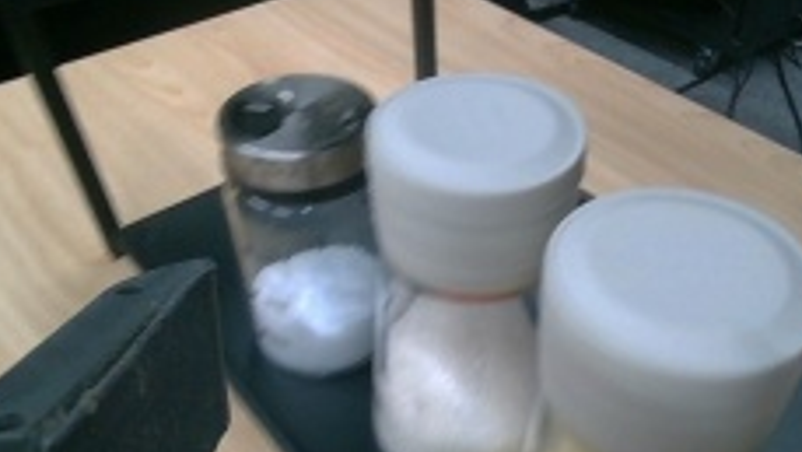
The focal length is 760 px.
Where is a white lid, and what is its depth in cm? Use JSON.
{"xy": [474, 148], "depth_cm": 15.9}
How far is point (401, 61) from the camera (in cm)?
48.1
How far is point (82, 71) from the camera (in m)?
0.470
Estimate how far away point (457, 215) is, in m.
0.158
